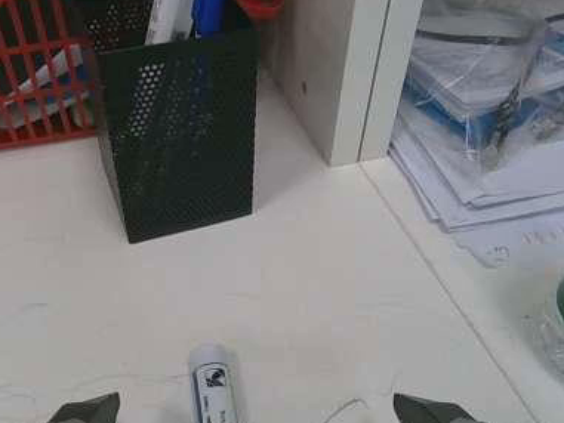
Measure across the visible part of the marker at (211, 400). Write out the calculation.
Real span ≈ 1.7 cm
Endpoints: (194, 403), (235, 398)
Span in the image = √((235 − 194)² + (403 − 398)²) = 41 px
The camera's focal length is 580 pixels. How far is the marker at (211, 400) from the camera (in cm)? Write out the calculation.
Distance from the camera = focal length × real span / span in the image = 580 × 1.7 / 41 = 24.0 cm
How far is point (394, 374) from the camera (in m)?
0.260
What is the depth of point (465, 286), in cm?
29.4
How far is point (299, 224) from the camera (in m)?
0.324
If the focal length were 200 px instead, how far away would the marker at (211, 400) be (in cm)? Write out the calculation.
Distance from the camera = focal length × real span / span in the image = 200 × 1.7 / 41 = 8.3 cm
